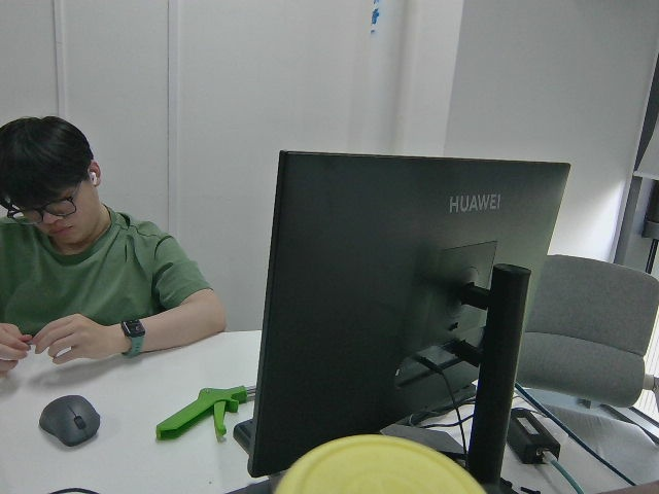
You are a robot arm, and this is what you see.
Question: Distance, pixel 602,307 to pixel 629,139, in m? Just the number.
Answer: 0.94

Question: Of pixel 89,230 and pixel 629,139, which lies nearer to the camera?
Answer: pixel 89,230

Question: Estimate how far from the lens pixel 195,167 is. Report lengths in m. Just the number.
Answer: 2.14

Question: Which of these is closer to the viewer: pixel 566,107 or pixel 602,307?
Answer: pixel 602,307

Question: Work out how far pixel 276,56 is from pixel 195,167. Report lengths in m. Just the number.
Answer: 0.62

